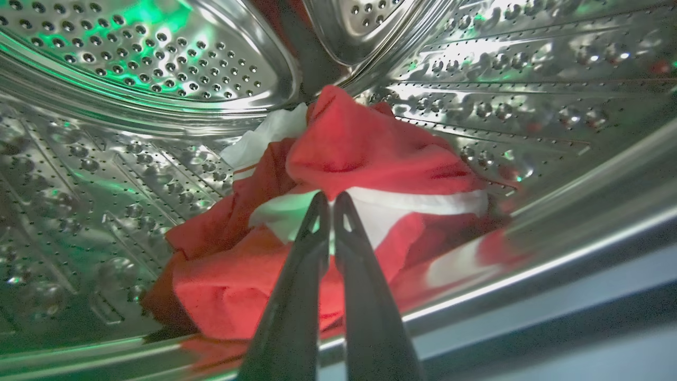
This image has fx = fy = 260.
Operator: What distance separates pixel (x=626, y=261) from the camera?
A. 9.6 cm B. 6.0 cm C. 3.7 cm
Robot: A
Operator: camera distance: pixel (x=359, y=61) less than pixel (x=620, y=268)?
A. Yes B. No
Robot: B
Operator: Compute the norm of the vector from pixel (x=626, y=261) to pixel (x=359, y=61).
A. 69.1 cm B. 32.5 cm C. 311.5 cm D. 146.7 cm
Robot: B
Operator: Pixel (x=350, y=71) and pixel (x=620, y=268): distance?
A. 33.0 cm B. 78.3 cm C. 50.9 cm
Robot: A
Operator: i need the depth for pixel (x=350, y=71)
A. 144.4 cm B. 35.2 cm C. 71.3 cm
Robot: B
